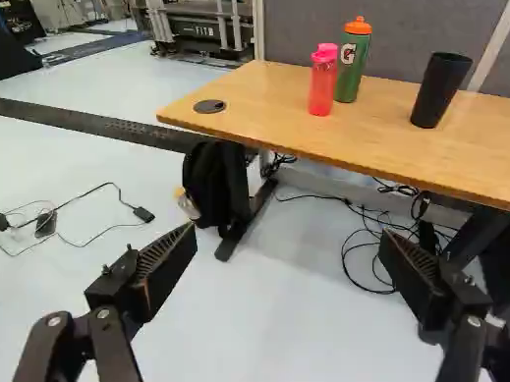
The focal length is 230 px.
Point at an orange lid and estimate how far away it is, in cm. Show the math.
Position in the image: (360, 27)
Endpoints: (345, 25), (369, 25)
Apparent span = 369 − 345 = 24 px
Real span ≈ 6.2 cm
Depth = focal length × real span ÷ apparent span = 230 × 6.2 ÷ 24 = 59.4 cm
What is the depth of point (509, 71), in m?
0.791
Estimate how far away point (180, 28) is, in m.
3.002
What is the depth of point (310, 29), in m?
0.934
